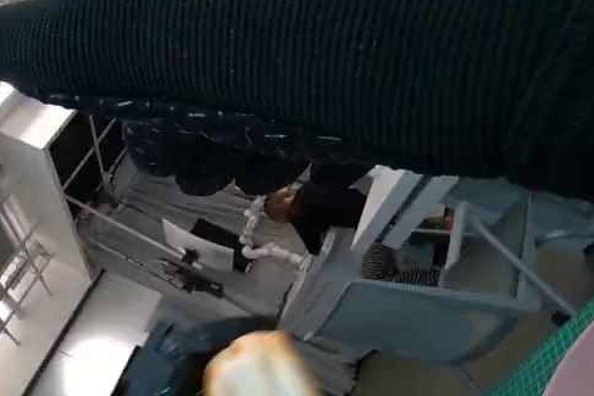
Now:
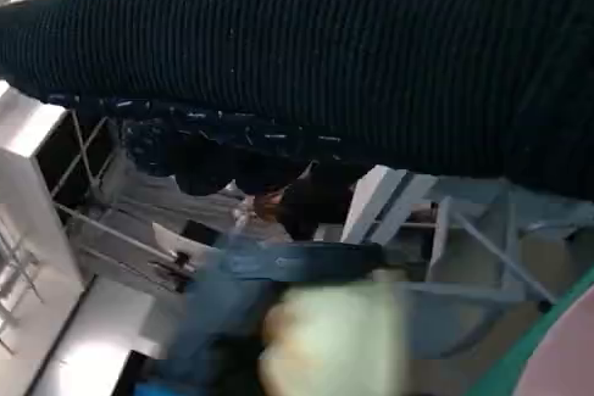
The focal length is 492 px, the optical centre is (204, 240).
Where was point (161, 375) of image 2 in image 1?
moved
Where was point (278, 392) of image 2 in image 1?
moved
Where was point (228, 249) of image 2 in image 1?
moved
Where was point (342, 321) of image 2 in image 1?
moved
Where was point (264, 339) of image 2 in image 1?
moved
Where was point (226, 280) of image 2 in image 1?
moved
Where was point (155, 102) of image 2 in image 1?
on the gripper
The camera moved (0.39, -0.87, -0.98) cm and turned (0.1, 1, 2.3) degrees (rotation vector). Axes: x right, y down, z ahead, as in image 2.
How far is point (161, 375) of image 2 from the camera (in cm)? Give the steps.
Same point in image 1: it moved, so can't triangulate
Depth ≈ 14.8 cm
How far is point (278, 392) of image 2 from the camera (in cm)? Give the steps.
Same point in image 1: it moved, so can't triangulate
Depth ≈ 14.0 cm
